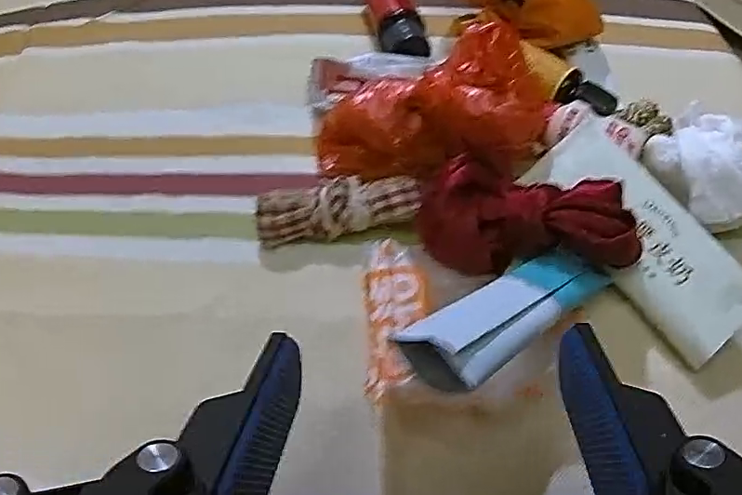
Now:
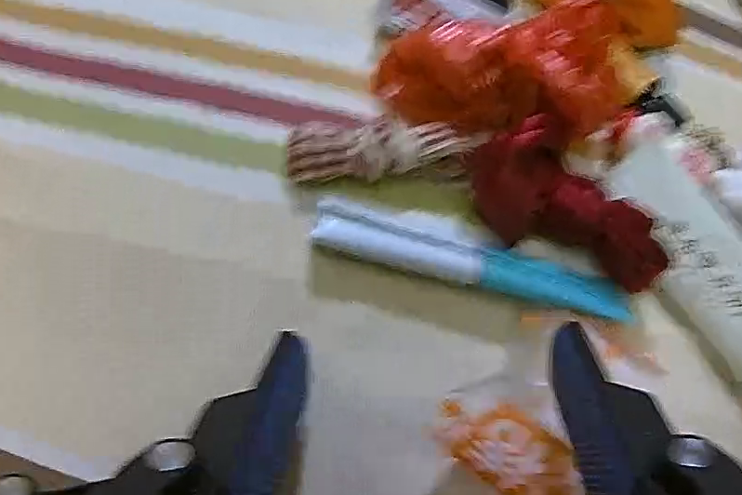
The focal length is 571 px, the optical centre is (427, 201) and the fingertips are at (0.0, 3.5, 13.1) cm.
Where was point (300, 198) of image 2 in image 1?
[271, 257]
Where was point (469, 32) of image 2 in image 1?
[382, 90]
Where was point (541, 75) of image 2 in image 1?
[461, 108]
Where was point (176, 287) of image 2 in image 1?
[171, 347]
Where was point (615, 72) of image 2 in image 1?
[537, 77]
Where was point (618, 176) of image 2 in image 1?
[550, 175]
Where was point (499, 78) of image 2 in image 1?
[421, 124]
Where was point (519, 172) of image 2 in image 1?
[457, 208]
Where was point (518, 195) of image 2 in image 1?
[460, 228]
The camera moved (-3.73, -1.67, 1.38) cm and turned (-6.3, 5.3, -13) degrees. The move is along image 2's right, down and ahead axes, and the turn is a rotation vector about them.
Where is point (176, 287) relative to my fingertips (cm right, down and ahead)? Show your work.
In image 1: (171, 347)
Lens distortion: too large to triangulate
Depth ≈ 13.5 cm
Right of the camera ≈ -6.4 cm
Down from the camera ≈ 2.2 cm
Offset = (right, down, depth) - fingertips = (-6.4, 2.2, 13.5) - (0.0, 3.5, 13.1) = (-6.4, -1.3, 0.4) cm
Between the fingers? no
